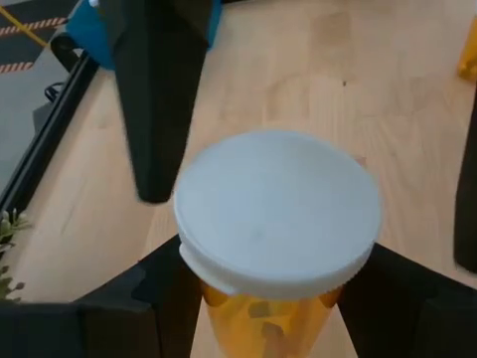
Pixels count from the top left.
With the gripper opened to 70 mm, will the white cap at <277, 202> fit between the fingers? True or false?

True.

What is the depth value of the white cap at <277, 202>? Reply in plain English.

The white cap at <277, 202> sits about 69 mm away.

